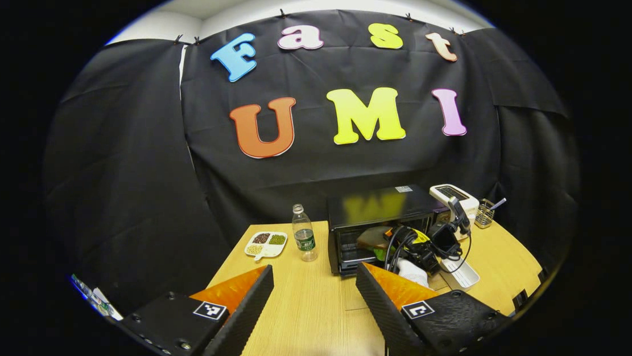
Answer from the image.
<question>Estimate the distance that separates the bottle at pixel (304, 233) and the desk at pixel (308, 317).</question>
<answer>26.7 centimetres</answer>
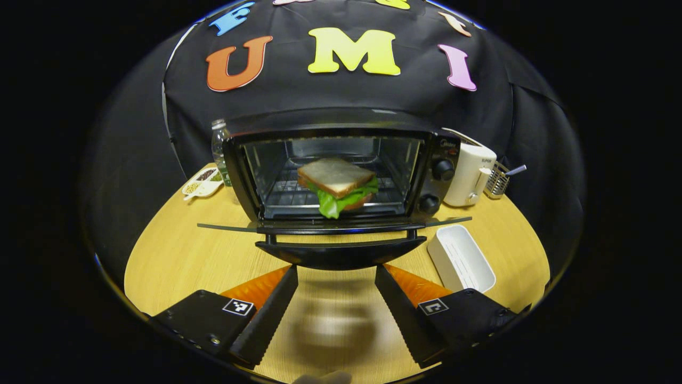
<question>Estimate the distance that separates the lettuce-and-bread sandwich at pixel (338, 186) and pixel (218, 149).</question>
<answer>25.3 centimetres</answer>
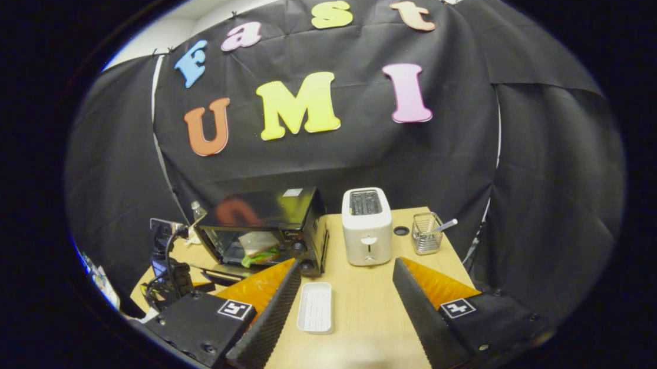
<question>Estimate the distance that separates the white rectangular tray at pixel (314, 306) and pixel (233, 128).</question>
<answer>86.7 centimetres</answer>
